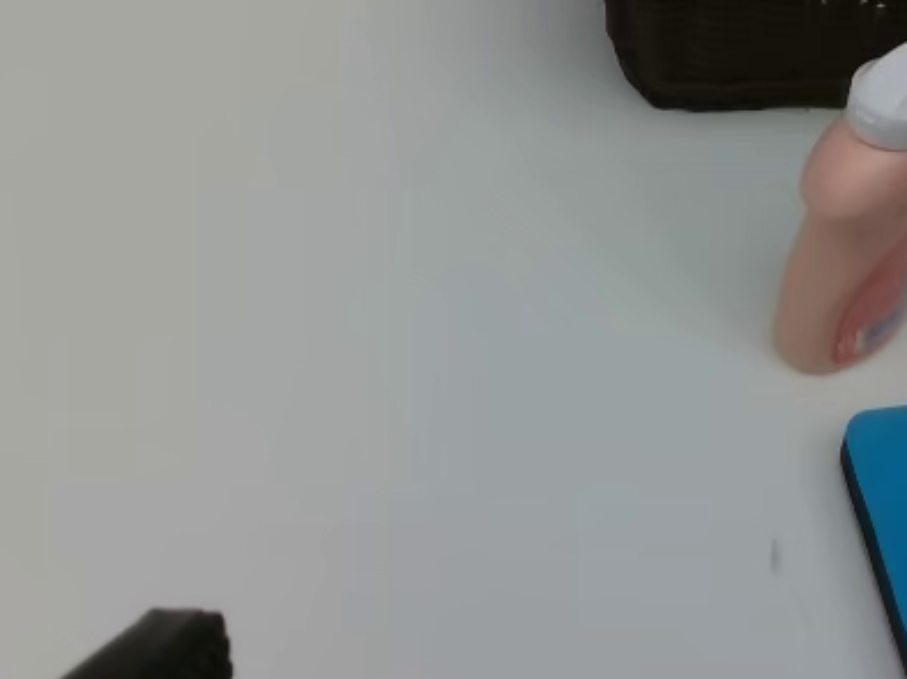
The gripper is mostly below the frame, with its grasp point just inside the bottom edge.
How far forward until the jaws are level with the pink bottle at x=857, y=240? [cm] 29.3 cm from the fingertips.
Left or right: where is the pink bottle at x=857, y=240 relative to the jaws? Right!
